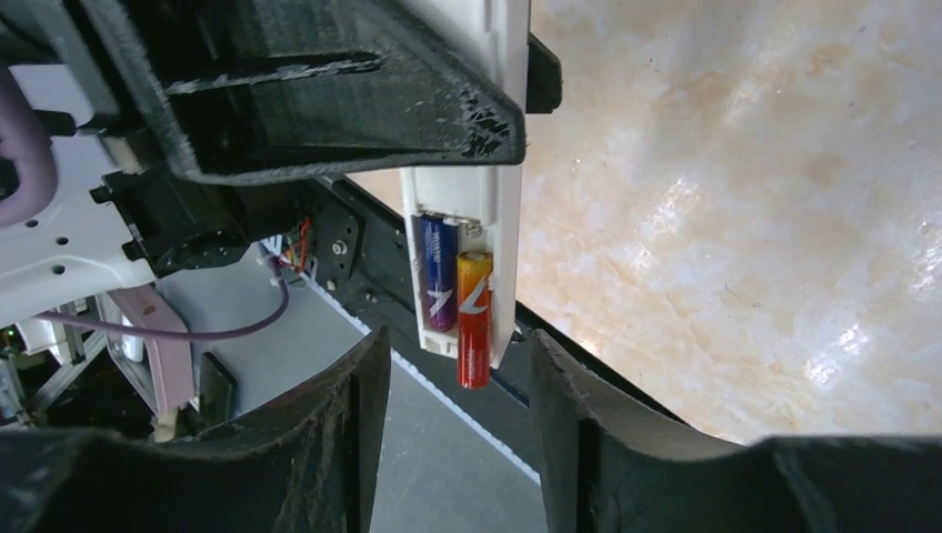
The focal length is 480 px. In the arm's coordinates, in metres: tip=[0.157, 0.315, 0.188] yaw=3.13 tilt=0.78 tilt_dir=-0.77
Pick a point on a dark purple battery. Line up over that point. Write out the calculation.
Dark purple battery: pixel (440, 233)
Going straight down, the gripper lands at: (460, 334)
Offset right in the image ≈ -0.003 m
Offset up in the image ≈ 0.034 m
Image right, in the arm's axes = (cos(yaw), sin(yaw)) = (cos(3.13), sin(3.13)) = (-1.000, 0.012)
Image up, in the arm's axes = (-sin(yaw), cos(yaw)) = (-0.012, -1.000)
Move = offset right * image right + offset up * image up = -0.003 * (-1.000, 0.012) + 0.034 * (-0.012, -1.000) = (0.003, -0.034) m
New position = tip + move = (0.157, 0.315) + (0.003, -0.034) = (0.160, 0.281) m
Distance to move = sqrt(0.003^2 + (-0.034)^2) = 0.034 m
Already lined up (within 0.02 m)? 0.034 >= 0.02, so no
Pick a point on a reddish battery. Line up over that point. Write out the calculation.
Reddish battery: pixel (475, 263)
Going straight down, the gripper lands at: (460, 334)
Offset right in the image ≈ 0.006 m
Offset up in the image ≈ 0.025 m
Image right, in the arm's axes = (cos(yaw), sin(yaw)) = (cos(3.13), sin(3.13)) = (-1.000, 0.012)
Image up, in the arm's axes = (-sin(yaw), cos(yaw)) = (-0.012, -1.000)
Move = offset right * image right + offset up * image up = 0.006 * (-1.000, 0.012) + 0.025 * (-0.012, -1.000) = (-0.006, -0.025) m
New position = tip + move = (0.157, 0.315) + (-0.006, -0.025) = (0.151, 0.290) m
Distance to move = sqrt((-0.006)^2 + (-0.025)^2) = 0.026 m
Already lined up (within 0.02 m)? 0.026 >= 0.02, so no
